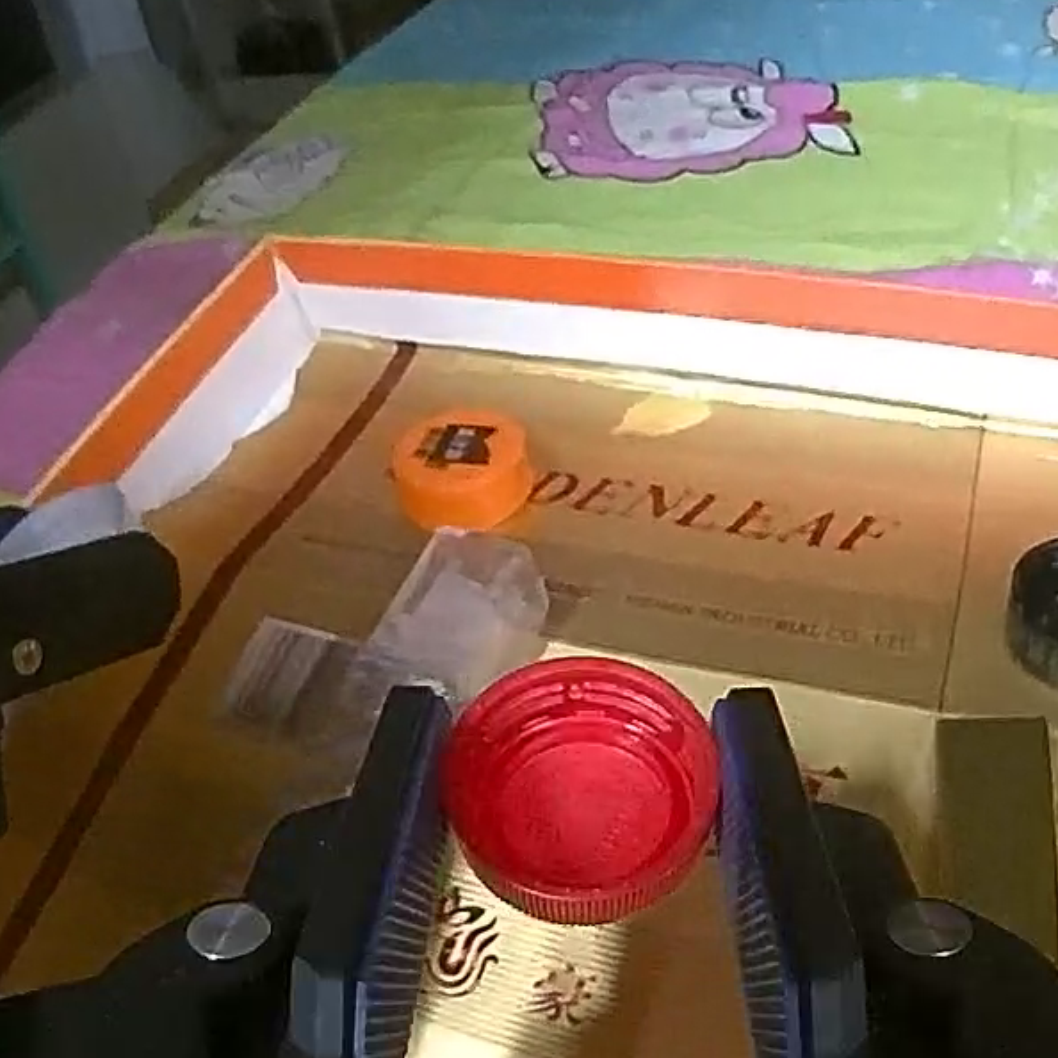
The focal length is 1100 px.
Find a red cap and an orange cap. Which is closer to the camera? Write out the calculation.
Red cap: pixel (585, 793), depth ≈ 12.0 cm
Orange cap: pixel (460, 463), depth ≈ 23.3 cm
Comparison: 12.0 < 23.3
Closer: red cap
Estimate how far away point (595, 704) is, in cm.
12.4
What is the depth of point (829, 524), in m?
0.22
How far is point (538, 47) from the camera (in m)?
0.47
